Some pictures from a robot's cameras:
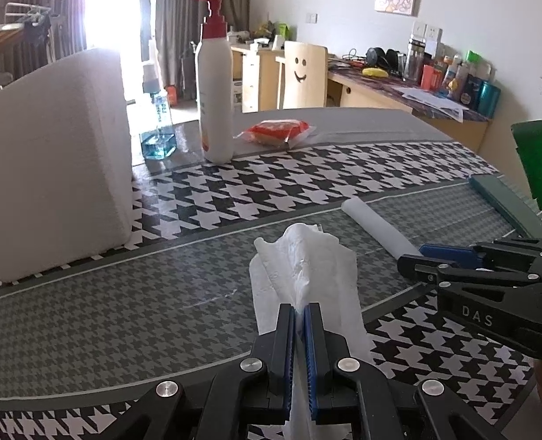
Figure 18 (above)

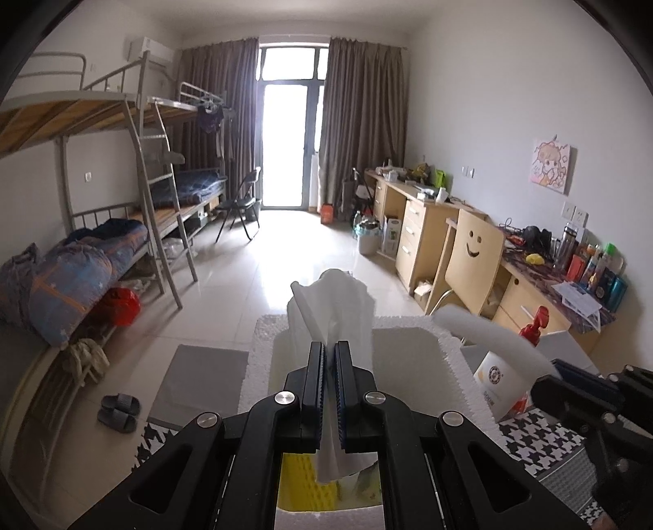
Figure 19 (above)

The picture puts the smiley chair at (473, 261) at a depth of 1017 mm.
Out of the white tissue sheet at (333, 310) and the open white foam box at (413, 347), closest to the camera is the white tissue sheet.
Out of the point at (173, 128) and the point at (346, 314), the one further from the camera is the point at (173, 128).
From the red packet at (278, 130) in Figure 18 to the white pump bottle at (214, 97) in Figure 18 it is 104 mm.
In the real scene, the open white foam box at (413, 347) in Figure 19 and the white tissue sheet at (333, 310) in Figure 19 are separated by 113 mm, point to point.
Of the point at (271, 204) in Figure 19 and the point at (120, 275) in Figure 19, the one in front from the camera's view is the point at (120, 275) in Figure 19.
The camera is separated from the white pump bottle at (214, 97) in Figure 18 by 266 mm.
